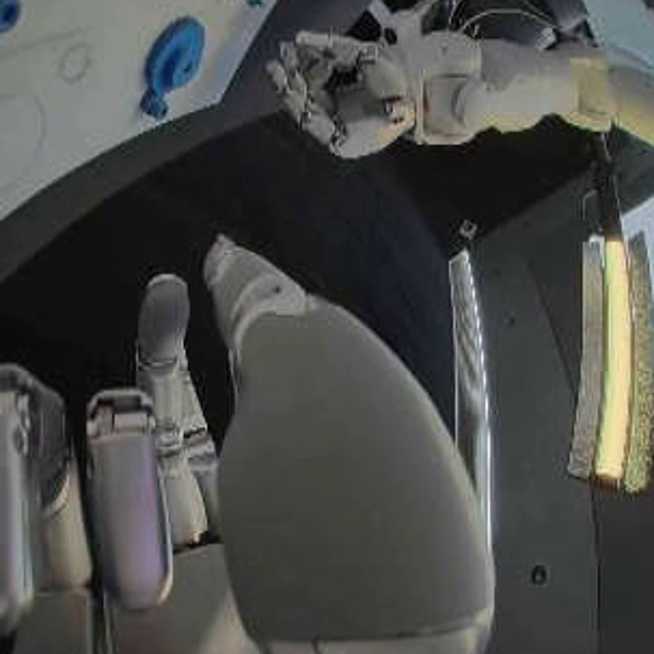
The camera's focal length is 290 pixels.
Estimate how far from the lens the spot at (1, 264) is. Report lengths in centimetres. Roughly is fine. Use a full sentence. From the viewpoint of this photo, the spot at (1, 264) is 14 centimeters away.
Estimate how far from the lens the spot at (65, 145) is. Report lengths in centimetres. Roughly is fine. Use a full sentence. From the viewpoint of this photo, the spot at (65, 145) is 14 centimeters away.
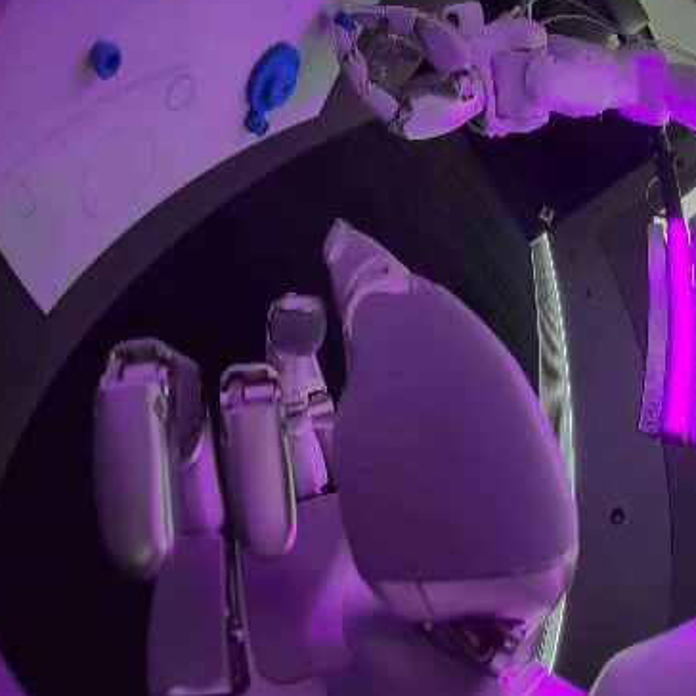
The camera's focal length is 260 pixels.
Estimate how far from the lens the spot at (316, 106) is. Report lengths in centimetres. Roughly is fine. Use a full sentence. From the viewpoint of this photo, the spot at (316, 106) is 31 centimeters away.
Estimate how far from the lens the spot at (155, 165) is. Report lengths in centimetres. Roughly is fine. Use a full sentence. From the viewpoint of this photo, the spot at (155, 165) is 15 centimeters away.
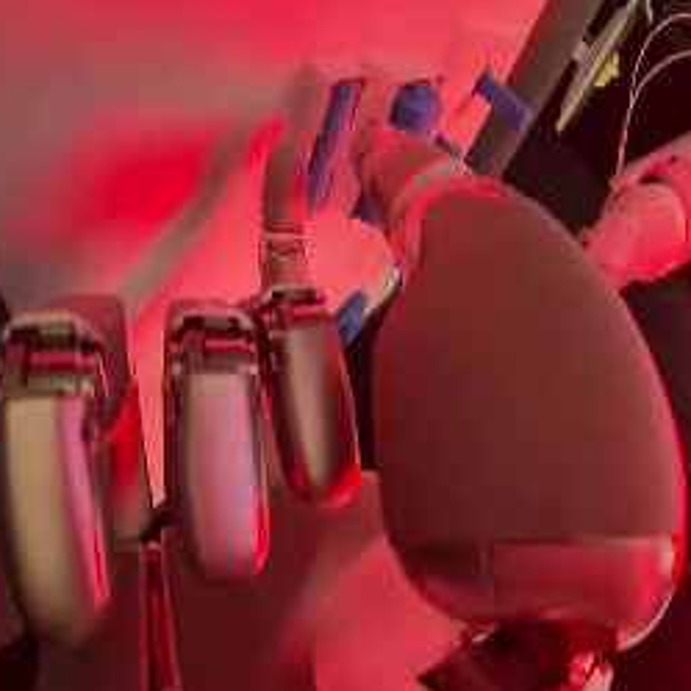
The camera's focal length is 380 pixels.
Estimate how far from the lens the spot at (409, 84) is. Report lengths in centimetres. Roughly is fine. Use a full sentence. From the viewpoint of this photo, the spot at (409, 84) is 14 centimeters away.
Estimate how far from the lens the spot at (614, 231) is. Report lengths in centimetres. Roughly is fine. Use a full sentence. From the viewpoint of this photo, the spot at (614, 231) is 36 centimeters away.
